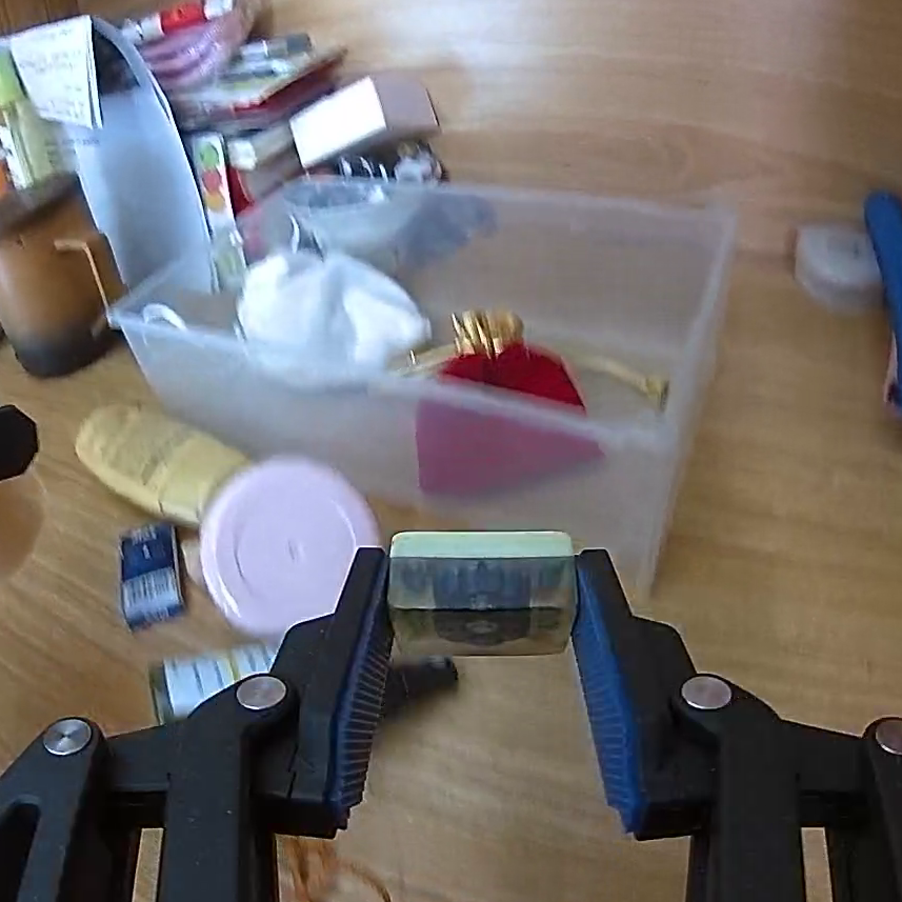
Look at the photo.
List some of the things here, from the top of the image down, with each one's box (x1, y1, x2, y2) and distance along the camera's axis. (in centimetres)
1. clear plastic bin: [112, 182, 736, 586], 32.1 cm
2. white plastic bag: [238, 254, 430, 380], 30.9 cm
3. red velvet pouch: [416, 342, 602, 496], 21.7 cm
4. beige tube bottle: [75, 405, 247, 526], 25.7 cm
5. pink round lid container: [200, 457, 380, 640], 19.6 cm
6. dark blue small box: [120, 523, 184, 630], 23.2 cm

